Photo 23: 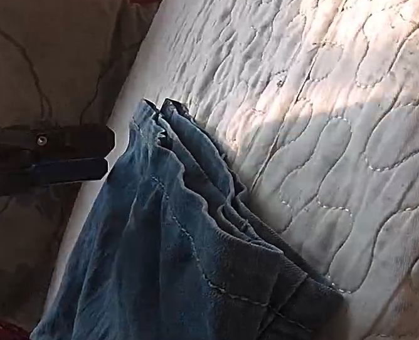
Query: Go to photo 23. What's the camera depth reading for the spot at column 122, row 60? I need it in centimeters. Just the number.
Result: 54.6
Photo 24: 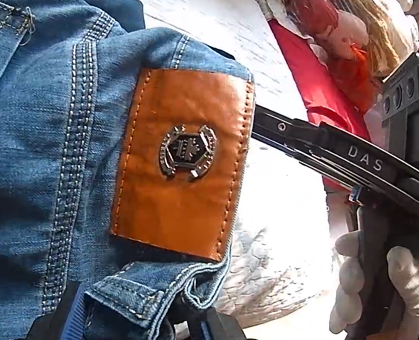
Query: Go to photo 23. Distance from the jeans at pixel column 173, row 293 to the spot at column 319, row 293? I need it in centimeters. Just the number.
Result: 5.6
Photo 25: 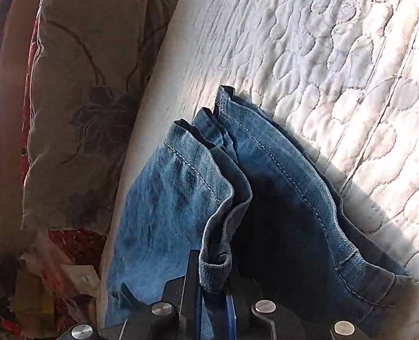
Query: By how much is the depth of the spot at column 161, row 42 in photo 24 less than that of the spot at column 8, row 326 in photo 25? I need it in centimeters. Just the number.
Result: 67.1
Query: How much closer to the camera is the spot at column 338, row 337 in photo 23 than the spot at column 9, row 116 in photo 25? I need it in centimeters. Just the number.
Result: 59.8
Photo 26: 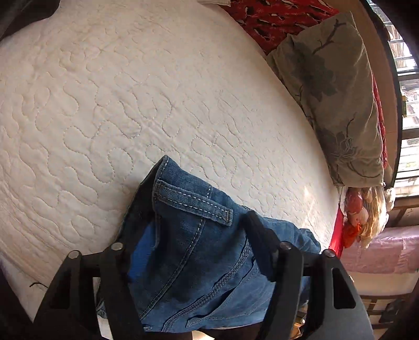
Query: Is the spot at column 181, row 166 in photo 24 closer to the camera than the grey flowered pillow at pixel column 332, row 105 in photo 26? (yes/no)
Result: Yes.
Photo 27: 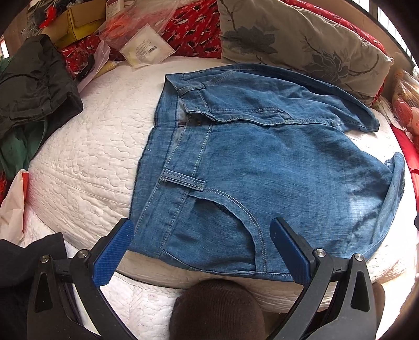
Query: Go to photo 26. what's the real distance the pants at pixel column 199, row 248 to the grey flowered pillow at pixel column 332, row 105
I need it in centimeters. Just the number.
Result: 43.6
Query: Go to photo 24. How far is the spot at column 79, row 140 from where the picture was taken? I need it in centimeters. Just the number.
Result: 12.0
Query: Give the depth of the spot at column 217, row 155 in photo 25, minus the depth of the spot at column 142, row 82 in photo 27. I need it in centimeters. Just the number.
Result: -19.2
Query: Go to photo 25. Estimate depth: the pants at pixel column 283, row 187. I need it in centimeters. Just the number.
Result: 13.9
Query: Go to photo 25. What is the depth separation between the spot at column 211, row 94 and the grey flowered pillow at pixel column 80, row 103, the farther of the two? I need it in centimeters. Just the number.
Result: 21.2
